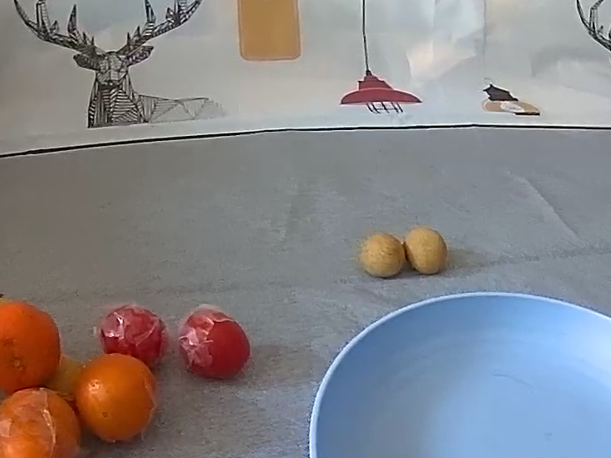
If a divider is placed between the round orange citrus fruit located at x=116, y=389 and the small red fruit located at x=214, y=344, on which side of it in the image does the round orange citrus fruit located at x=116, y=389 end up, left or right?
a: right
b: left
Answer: b
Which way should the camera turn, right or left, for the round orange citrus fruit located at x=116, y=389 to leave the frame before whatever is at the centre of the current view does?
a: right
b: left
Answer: a
